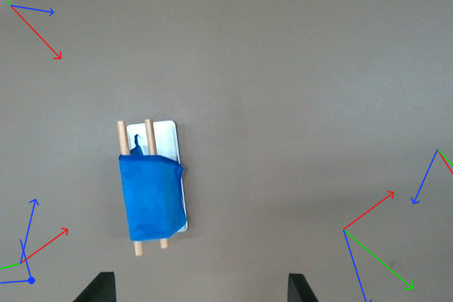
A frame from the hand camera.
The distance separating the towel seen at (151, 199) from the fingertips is 38 centimeters.
